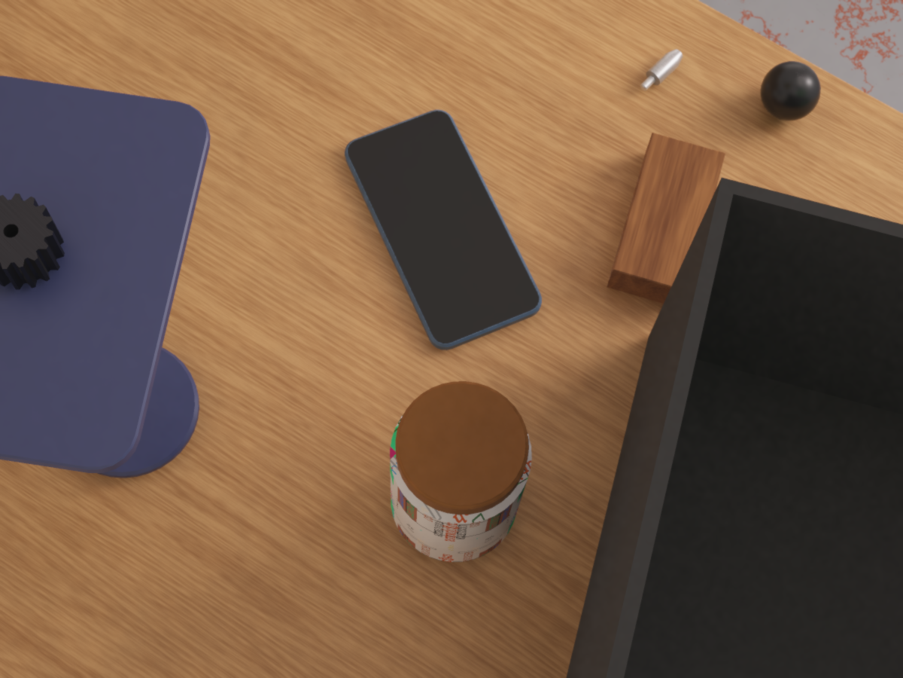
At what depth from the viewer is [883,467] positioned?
87.4 cm

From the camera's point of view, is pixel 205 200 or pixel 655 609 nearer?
pixel 655 609

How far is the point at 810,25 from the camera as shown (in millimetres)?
2098

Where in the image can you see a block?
(664, 215)

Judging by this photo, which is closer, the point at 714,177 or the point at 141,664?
the point at 141,664

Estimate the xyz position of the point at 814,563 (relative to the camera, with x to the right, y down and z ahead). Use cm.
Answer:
(22.0, 13.6, 85.1)

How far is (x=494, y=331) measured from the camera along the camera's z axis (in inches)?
35.34

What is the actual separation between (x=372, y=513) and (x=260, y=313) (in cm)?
15.0

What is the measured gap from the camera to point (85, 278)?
2.170 ft

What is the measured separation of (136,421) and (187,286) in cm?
27.8

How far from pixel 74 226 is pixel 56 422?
0.098m

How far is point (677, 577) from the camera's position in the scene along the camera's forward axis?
845 millimetres

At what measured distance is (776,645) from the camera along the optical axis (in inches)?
32.77

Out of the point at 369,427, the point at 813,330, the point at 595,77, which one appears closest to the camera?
the point at 813,330

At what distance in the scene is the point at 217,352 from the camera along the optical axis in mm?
889

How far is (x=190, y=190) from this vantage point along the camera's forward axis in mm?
680

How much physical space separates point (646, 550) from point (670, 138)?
1.232 feet

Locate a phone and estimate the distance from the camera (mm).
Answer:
[442,230], 916 mm

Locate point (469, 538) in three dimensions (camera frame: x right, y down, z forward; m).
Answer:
(0.010, 0.111, 0.784)
